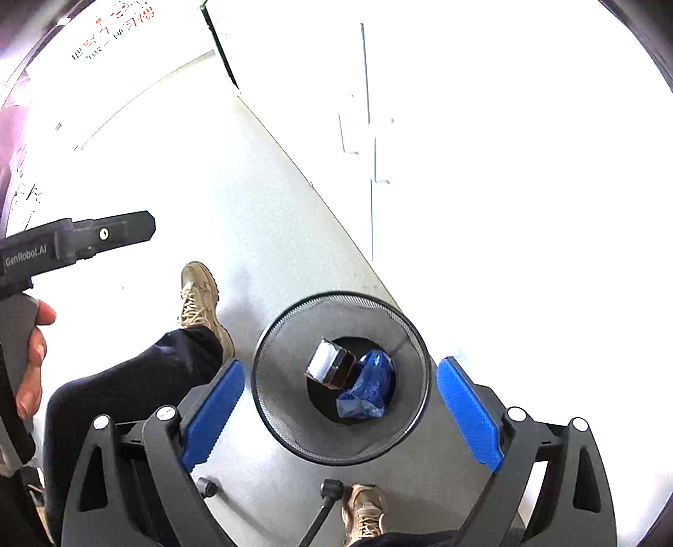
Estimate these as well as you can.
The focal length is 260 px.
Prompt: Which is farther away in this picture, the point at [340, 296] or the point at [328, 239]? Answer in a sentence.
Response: When the point at [340, 296] and the point at [328, 239] are compared by camera distance, the farther is the point at [328, 239].

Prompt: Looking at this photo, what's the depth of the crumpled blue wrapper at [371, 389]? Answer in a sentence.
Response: The depth at the crumpled blue wrapper at [371, 389] is 468 mm.

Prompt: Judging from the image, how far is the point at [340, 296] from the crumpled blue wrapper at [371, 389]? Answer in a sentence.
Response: The point at [340, 296] and the crumpled blue wrapper at [371, 389] sit about 198 mm from each other.

